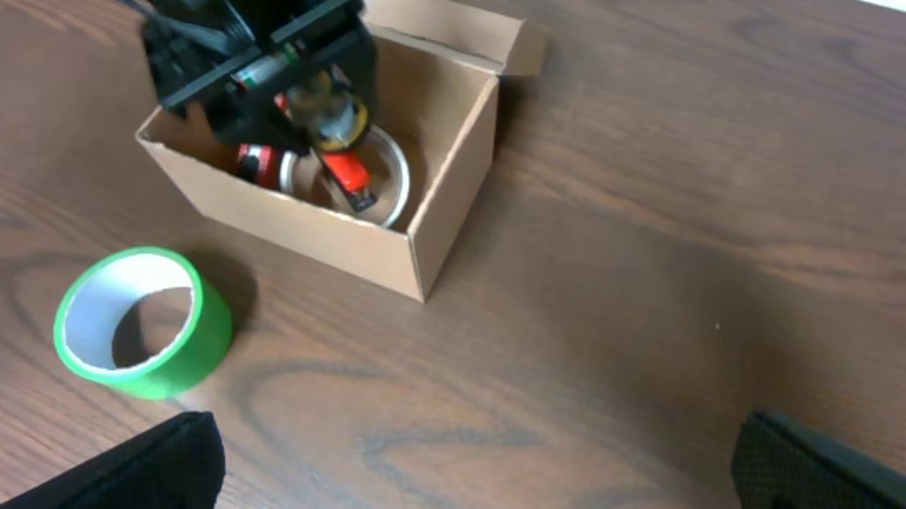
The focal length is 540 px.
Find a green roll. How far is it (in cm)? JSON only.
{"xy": [147, 271], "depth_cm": 36.9}
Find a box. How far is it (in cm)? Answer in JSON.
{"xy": [451, 45], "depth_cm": 38.3}
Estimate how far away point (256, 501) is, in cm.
33.2
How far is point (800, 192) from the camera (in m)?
0.439
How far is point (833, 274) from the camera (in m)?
0.406
